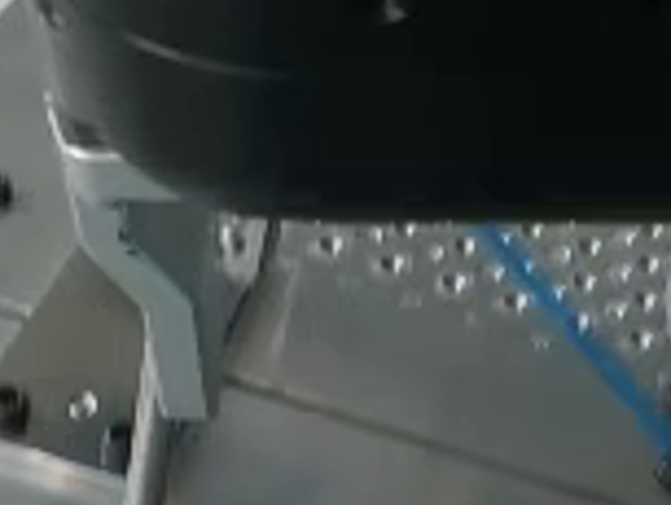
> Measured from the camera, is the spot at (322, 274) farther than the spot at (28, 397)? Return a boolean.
true
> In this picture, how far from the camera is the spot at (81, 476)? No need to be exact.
0.33 meters
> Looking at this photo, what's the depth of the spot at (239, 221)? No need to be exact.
0.42 meters
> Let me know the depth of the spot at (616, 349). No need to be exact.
0.40 meters
